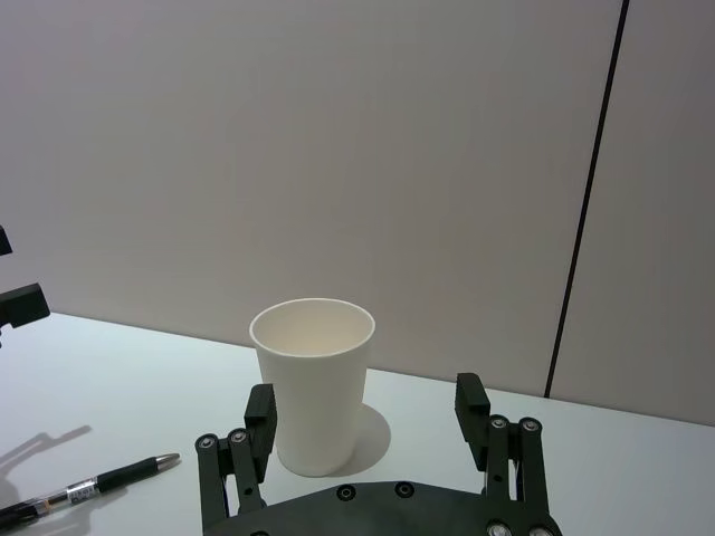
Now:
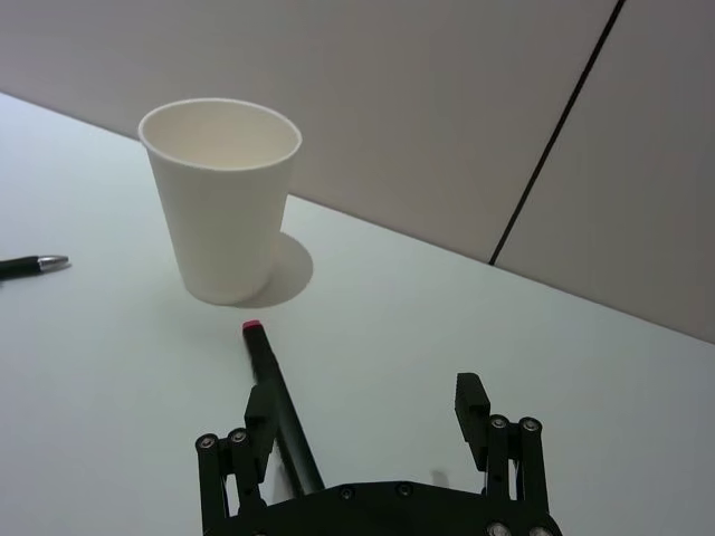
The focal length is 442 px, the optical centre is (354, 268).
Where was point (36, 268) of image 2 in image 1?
[154, 468]
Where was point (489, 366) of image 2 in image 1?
[581, 498]
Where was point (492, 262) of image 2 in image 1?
[546, 395]
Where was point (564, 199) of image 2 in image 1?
[596, 327]
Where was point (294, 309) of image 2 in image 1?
[383, 471]
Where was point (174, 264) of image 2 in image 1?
hidden
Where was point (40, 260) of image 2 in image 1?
[157, 460]
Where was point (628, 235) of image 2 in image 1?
[663, 348]
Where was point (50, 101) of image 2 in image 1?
[135, 318]
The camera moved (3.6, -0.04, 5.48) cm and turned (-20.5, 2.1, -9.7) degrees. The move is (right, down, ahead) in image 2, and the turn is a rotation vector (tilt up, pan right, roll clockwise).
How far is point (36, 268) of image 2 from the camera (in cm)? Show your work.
In image 1: (154, 468)
Lens distortion: small
Without the rotation = (154, 468) rotated by (20.5, -2.1, 9.7) degrees = (134, 266)
Parallax in x = 134 - 36 = 98 px
Pixels from centre = 134 - 354 = -220 px
Depth = (focal length × move right - pixels from centre × move ahead) / parallax = (442 × 3.6 - (-220) × 5.48) / 98 = (1591.2 - (-1205.6)) / 98 = 2796.8 / 98 = 28.5 cm
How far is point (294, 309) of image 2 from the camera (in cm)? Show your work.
In image 1: (383, 471)
Lens distortion: small
Without the rotation = (383, 471) rotated by (20.5, -2.1, 9.7) degrees = (346, 301)
Parallax in x = 346 - 294 = 52 px
Pixels from centre = 346 - 354 = -8 px
Depth = (focal length × move right - pixels from centre × move ahead) / parallax = (442 × 3.6 - (-8) × 5.48) / 52 = (1591.2 - (-43.84)) / 52 = 1635.04 / 52 = 31.4 cm
